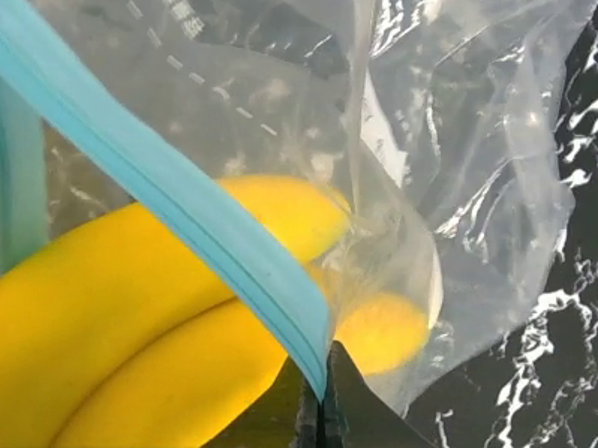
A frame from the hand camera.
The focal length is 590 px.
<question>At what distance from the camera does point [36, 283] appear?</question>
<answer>around 5.9 in</answer>
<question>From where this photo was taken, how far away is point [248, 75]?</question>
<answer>around 11.9 in</answer>
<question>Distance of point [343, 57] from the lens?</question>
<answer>around 12.4 in</answer>
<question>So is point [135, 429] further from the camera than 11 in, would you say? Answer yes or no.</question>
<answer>no</answer>
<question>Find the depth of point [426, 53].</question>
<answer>around 12.8 in</answer>
